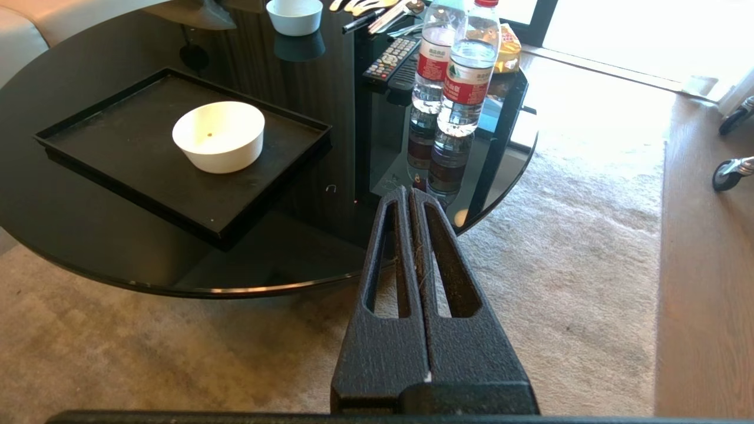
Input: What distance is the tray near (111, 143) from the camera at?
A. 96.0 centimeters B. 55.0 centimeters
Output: B. 55.0 centimeters
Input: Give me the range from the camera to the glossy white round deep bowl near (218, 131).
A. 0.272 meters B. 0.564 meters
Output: B. 0.564 meters
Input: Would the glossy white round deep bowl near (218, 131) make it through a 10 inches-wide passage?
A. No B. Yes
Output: B. Yes
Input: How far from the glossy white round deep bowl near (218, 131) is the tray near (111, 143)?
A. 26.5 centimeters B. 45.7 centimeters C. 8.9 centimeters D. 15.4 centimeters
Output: D. 15.4 centimeters
